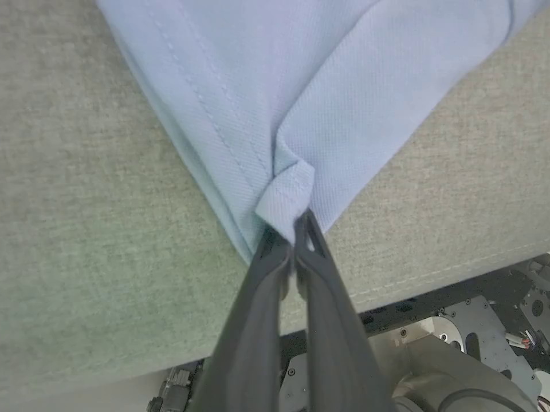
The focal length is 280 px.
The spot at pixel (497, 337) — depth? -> About 0.375 m
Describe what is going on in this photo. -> A dark gripper is at the edge of a pale blue piece of fabric with folds and stitching. The fabric lies on a beige-grey woven surface, and some metal machinery and cables are visible in the lower right corner.
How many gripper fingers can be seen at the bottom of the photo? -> Two fingers
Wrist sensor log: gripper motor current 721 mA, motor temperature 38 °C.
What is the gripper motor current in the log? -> The gripper motor current is 721 mA.
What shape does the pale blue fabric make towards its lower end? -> It narrows into a rough V shape.
